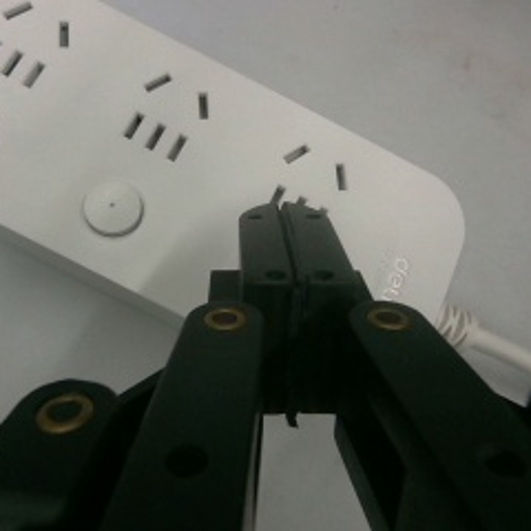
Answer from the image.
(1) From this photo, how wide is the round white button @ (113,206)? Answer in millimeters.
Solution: 14 mm
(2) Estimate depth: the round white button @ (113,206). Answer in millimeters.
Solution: 120 mm
